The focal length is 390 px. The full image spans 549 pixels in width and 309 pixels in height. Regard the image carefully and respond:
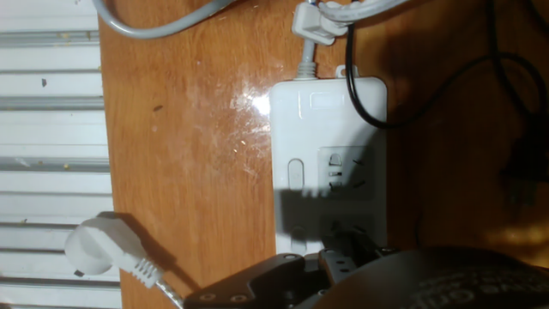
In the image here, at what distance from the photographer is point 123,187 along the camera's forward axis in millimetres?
284

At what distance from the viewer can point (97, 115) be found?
0.280 meters

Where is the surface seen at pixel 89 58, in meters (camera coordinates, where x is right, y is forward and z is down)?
(-0.134, 0.274, -0.068)

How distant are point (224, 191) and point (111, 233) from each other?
7.9cm

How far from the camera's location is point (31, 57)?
27.9cm

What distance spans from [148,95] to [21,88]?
0.098m

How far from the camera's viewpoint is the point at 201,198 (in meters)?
0.279

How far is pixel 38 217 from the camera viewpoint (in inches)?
11.74

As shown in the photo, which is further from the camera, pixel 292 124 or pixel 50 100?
pixel 50 100

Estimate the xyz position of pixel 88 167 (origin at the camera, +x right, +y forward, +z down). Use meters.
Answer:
(-0.141, 0.287, 0.009)

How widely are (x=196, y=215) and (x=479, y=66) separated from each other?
21.5cm

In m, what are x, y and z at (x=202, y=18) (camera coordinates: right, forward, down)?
(-0.051, 0.253, -0.090)

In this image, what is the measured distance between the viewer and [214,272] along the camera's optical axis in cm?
28.6

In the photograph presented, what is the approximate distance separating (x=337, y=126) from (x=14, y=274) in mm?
281

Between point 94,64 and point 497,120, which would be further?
point 94,64

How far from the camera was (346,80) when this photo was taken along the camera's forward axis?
8.81 inches

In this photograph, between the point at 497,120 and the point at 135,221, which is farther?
the point at 135,221

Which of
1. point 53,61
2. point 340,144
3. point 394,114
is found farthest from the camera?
point 53,61

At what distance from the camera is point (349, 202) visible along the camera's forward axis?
0.236 m

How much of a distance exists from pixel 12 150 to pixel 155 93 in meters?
0.122

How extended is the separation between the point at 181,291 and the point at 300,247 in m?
0.109

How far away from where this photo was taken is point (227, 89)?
0.265 metres

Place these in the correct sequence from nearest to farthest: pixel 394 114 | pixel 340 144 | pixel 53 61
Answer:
pixel 340 144 → pixel 394 114 → pixel 53 61
